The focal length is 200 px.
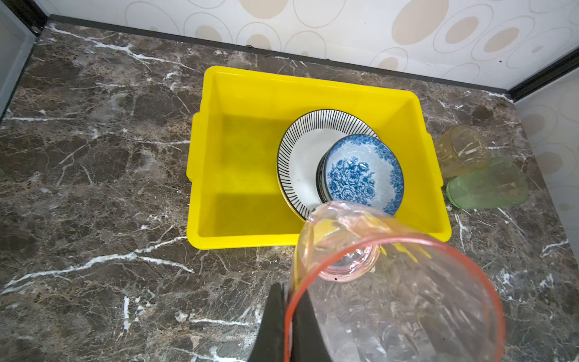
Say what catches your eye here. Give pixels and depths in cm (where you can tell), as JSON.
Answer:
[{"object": "yellow plastic bin", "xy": [282, 82], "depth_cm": 31.7}, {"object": "striped-rim plate", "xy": [301, 157], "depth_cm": 35.0}, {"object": "amber cup", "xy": [460, 150]}, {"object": "blue-floral bowl", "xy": [360, 175], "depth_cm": 31.6}, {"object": "pink cup", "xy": [391, 298]}, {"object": "green cup", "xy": [488, 185]}]

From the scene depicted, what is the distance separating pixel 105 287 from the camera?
282 millimetres

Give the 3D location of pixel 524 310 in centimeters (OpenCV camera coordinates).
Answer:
(45.8, 23.3, 39.0)

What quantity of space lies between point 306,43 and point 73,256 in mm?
566

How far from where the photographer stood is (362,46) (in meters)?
0.489

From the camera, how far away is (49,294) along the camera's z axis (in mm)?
269

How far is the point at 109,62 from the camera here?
378 mm

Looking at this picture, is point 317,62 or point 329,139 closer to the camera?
point 329,139

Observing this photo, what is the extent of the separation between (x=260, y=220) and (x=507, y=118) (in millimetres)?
704

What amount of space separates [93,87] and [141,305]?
355mm

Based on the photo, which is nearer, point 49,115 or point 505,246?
point 49,115

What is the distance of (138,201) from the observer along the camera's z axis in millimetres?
320

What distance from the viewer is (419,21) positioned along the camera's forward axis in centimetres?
43.9

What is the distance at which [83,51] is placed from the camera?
1.232 feet

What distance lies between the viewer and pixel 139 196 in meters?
0.323

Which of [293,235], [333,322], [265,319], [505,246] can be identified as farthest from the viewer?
[505,246]

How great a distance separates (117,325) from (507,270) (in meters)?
0.688

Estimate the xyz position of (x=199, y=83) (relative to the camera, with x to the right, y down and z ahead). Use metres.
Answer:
(-0.173, -0.181, 0.401)
